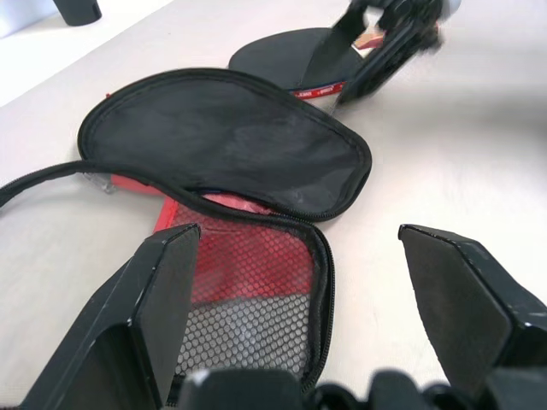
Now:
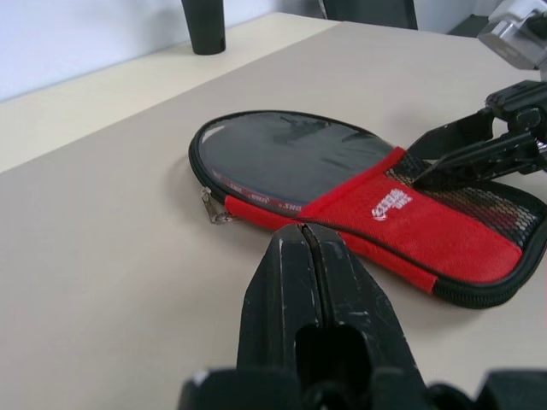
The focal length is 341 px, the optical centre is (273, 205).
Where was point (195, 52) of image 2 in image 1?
[68, 24]
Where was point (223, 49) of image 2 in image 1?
[99, 17]
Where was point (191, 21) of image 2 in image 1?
out of view
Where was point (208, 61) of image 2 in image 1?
[82, 34]
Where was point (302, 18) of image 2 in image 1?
out of view
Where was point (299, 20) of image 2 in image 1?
out of view
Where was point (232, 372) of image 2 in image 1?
on the gripper
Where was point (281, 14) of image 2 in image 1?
out of view
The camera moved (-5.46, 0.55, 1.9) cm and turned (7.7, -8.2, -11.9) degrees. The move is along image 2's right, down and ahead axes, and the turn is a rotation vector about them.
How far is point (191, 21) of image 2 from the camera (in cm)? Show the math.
Same point in image 1: out of view, so can't triangulate
Estimated depth ≈ 58.4 cm
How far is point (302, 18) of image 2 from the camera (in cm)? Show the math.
Same point in image 1: out of view, so can't triangulate
Estimated depth ≈ 79.5 cm
